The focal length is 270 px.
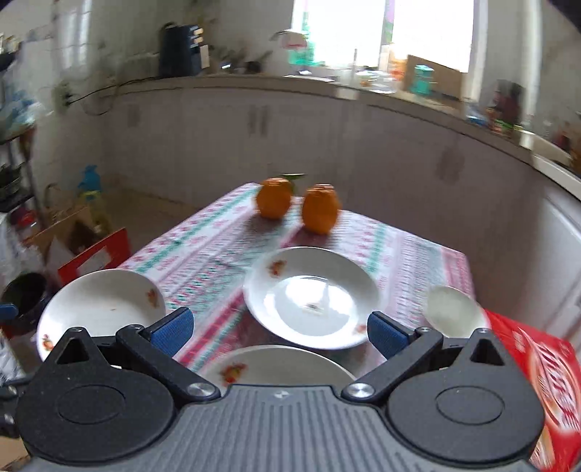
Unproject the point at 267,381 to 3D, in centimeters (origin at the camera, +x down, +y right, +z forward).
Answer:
(13.4, -1.5, 25.5)

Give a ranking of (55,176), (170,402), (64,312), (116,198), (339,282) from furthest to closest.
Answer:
1. (116,198)
2. (55,176)
3. (339,282)
4. (64,312)
5. (170,402)

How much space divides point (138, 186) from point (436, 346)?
72.85 inches

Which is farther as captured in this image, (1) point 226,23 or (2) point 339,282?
(1) point 226,23

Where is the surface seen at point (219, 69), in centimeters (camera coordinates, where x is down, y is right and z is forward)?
(-99.2, -34.3, 122.0)

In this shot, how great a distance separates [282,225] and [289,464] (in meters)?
0.496

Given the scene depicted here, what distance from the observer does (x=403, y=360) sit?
69 millimetres

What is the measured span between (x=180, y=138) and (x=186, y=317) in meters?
1.392

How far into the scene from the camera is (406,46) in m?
1.079

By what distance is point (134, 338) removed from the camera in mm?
78

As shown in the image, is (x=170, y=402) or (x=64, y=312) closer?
(x=170, y=402)

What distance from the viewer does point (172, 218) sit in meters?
1.556

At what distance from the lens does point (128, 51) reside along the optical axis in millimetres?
1228

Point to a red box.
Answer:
[548, 374]

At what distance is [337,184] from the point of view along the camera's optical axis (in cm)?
111.7

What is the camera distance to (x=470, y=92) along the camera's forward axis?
103.2cm

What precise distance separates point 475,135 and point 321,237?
2.630 feet

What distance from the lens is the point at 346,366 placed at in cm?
28.7
